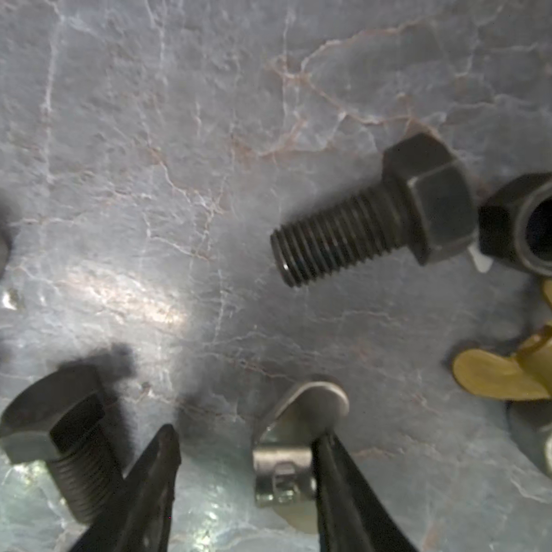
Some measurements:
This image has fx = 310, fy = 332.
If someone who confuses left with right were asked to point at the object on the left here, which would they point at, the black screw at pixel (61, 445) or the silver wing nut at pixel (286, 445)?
The silver wing nut.
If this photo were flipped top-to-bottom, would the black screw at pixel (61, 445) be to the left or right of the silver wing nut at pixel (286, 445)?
Left.
